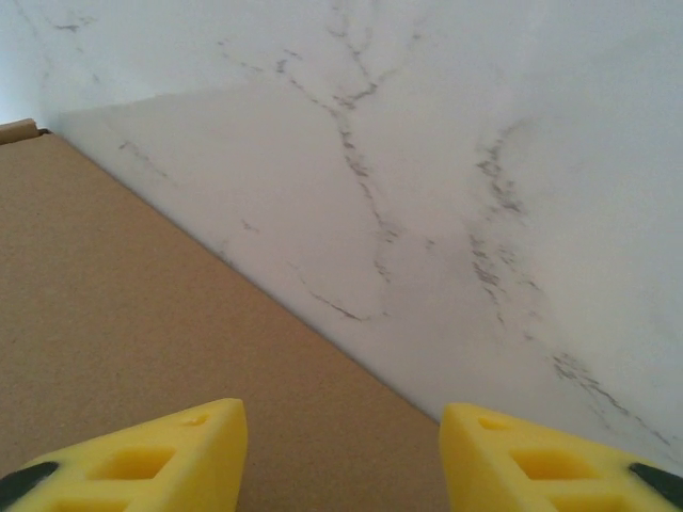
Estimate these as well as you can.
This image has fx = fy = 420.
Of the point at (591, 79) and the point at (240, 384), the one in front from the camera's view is the point at (591, 79).
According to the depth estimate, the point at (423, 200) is 10.0 cm from the camera.
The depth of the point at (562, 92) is 7.6 cm.
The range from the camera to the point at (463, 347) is 11.4 cm.
